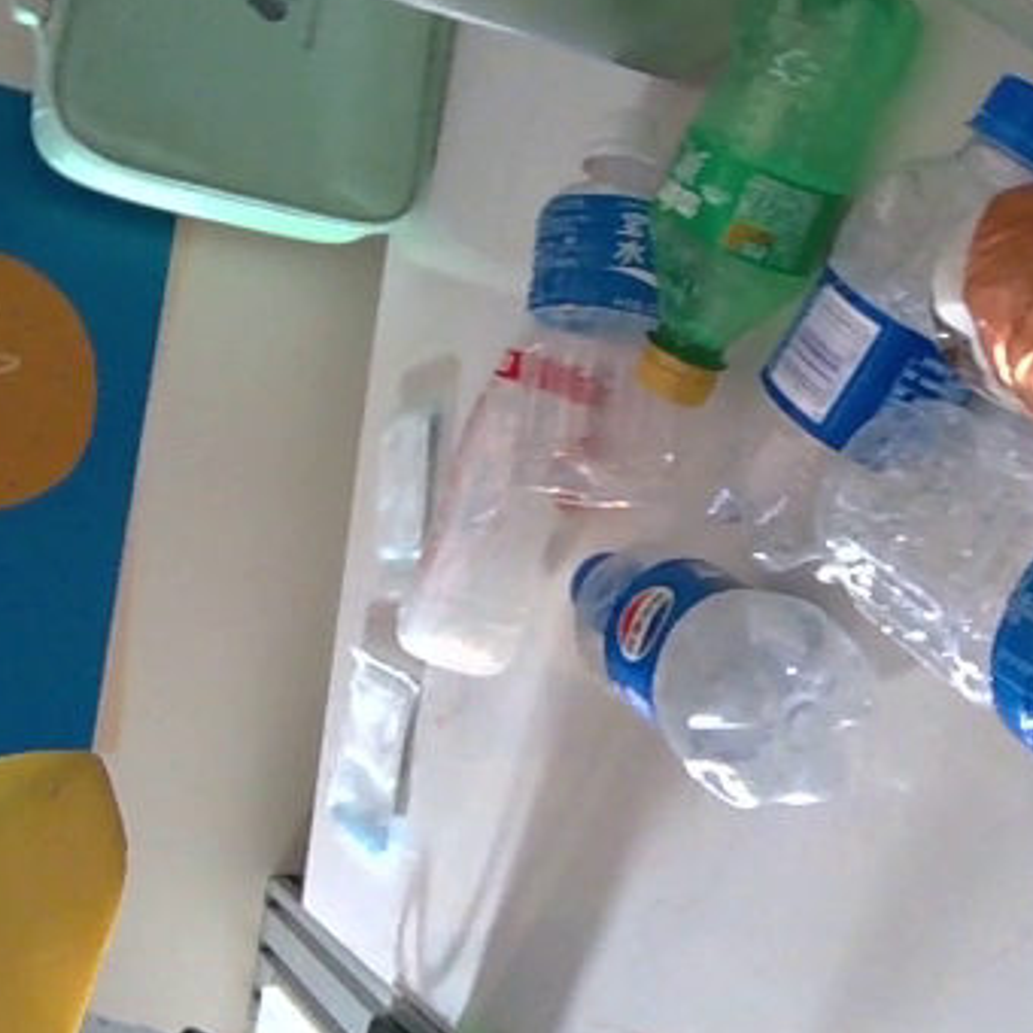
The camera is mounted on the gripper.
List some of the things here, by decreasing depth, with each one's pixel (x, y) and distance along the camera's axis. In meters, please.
1. clear plastic bottle: [563, 417], 0.483 m
2. clear plastic bottle: [764, 700], 0.352 m

